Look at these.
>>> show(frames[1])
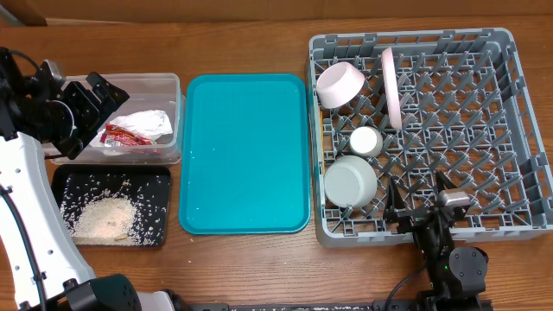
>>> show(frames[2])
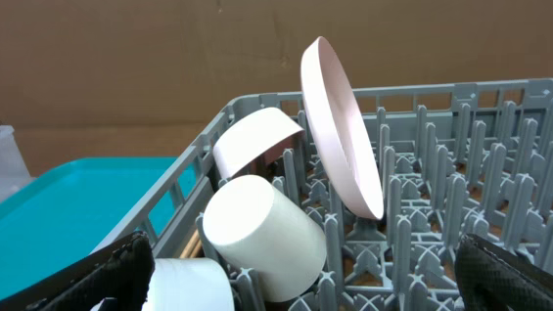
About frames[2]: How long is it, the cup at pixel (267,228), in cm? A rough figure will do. That's around 10 cm.
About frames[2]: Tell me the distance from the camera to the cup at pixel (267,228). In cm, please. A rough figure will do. 21 cm, roughly.
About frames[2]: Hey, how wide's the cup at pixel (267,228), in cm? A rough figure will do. Around 6 cm across.
